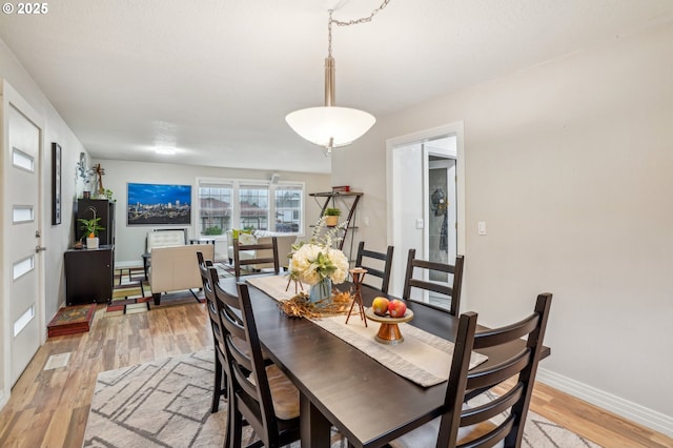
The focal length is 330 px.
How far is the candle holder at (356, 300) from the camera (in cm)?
158.3
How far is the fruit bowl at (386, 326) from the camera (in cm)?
133.3
